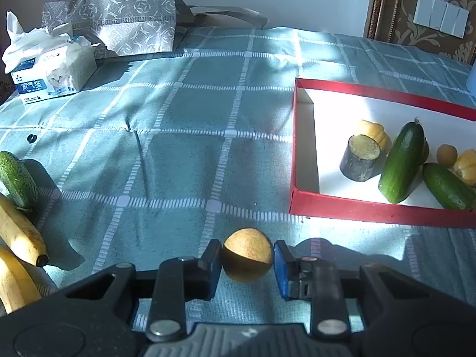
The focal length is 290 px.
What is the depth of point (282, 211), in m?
0.25
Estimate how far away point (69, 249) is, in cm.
21.0
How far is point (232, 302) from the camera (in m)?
0.19
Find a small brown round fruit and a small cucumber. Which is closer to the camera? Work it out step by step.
Small brown round fruit: pixel (246, 255), depth ≈ 14.1 cm
Small cucumber: pixel (450, 191), depth ≈ 22.9 cm
Comparison: 14.1 < 22.9
Closer: small brown round fruit
